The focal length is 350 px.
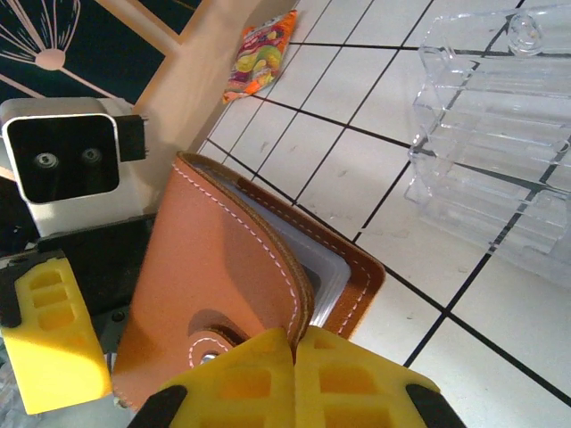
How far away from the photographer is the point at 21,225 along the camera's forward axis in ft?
0.723

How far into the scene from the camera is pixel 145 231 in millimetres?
187

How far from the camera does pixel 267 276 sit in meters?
0.093

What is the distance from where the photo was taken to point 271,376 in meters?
0.068

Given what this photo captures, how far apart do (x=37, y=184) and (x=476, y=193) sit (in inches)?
10.51

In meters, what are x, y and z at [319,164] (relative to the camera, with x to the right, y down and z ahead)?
(0.038, -0.058, 0.386)

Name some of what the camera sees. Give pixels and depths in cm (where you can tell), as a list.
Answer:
- red-orange snack packet (263, 53): 53.5 cm
- clear plastic box (500, 160)

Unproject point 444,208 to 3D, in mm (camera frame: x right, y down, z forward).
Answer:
(120, -7, 265)

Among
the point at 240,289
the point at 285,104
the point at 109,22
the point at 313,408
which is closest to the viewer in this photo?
the point at 313,408

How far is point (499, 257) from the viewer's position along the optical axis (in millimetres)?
226

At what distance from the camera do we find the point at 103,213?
179 millimetres

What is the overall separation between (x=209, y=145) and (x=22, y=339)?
20.29 inches

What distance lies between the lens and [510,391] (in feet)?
0.637

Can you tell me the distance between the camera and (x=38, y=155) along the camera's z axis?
0.151m

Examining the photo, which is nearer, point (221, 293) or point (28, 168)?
point (221, 293)

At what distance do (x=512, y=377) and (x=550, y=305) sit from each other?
0.151 feet

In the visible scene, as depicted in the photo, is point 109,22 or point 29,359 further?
point 109,22

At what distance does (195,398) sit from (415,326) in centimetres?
21.8
